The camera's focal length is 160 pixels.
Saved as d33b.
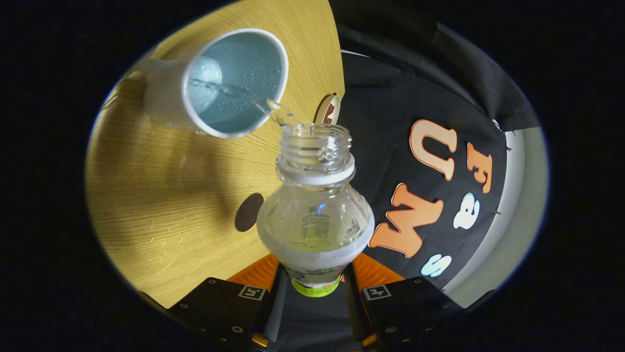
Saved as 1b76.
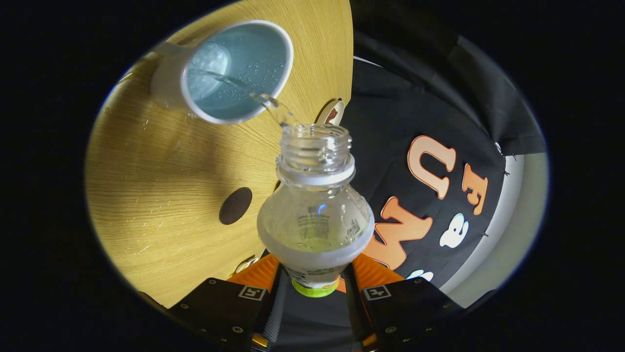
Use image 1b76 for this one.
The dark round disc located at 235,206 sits 30.4 centimeters from the camera.
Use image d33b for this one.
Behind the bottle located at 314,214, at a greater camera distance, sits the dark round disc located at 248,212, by 24.1 centimeters.
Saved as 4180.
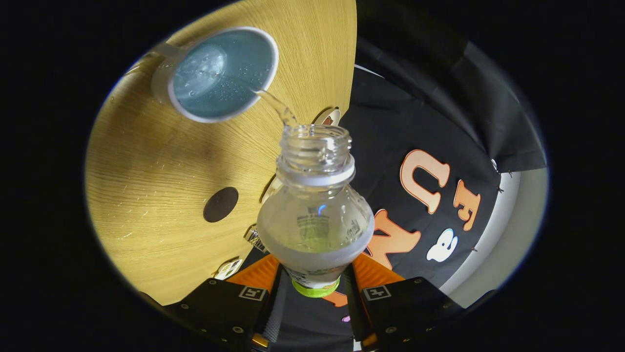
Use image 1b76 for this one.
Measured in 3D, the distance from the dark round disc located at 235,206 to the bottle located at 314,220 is 28.7 centimeters.
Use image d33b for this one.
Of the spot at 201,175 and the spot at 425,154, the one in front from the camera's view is the spot at 201,175.
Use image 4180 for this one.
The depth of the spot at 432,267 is 60.3 centimeters.
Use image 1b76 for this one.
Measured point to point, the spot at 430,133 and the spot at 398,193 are 43.1 centimeters apart.
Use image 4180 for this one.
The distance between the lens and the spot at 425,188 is 67.3 centimeters.
